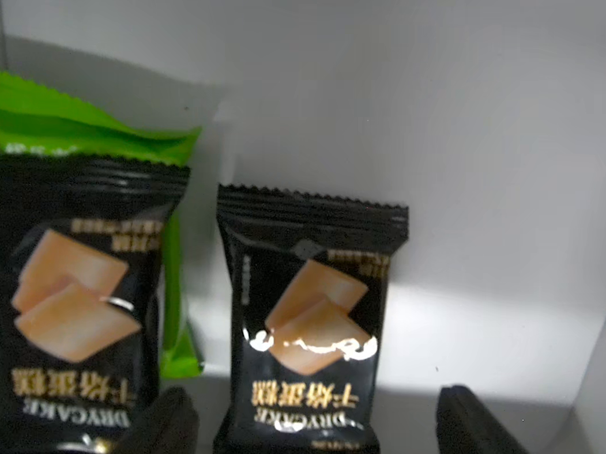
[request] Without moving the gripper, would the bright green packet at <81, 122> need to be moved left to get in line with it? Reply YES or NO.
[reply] NO
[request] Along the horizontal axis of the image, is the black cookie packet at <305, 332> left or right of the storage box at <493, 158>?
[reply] left
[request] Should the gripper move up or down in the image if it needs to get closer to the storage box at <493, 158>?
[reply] up
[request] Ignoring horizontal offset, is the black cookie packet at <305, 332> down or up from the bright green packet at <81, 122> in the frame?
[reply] down
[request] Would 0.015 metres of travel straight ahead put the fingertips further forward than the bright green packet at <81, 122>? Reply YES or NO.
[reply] NO
